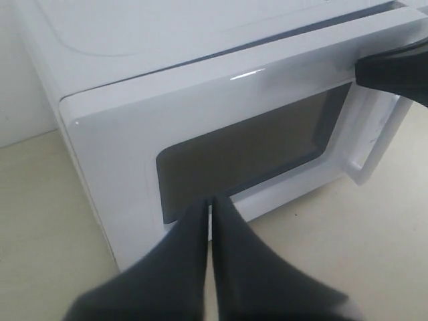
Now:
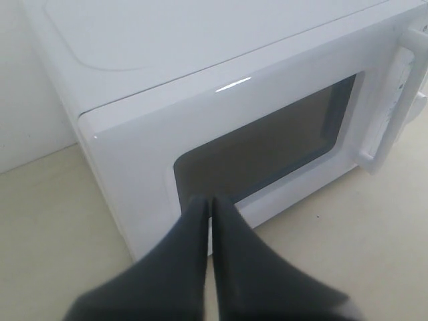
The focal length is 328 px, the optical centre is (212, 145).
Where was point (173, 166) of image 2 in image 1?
[156, 160]
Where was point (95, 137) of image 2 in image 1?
[77, 123]
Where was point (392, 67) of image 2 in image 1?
hidden
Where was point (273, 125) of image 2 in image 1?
[264, 126]
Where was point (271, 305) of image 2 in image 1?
on the gripper
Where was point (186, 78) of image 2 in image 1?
[177, 69]
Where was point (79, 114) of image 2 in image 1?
[61, 98]
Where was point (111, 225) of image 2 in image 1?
[90, 216]
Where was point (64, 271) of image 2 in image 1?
[37, 259]
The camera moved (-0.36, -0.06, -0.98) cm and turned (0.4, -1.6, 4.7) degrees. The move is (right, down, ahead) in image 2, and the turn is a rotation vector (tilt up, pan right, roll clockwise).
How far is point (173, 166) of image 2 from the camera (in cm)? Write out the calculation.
Match in image 1: (156, 160)
Lens distortion: small
Corrected for the turn = (156, 160) rotated by (-0.4, 1.6, -4.7) degrees = (167, 166)
Disparity in x = 167 − 173 = -6 px, too small to triangulate
Estimated depth ≈ 27.1 cm
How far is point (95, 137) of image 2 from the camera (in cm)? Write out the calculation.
Match in image 1: (77, 123)
Lens distortion: small
Corrected for the turn = (77, 123) rotated by (-0.4, 1.6, -4.7) degrees = (86, 136)
Disparity in x = 86 − 95 = -9 px, too small to triangulate
Estimated depth ≈ 22.1 cm
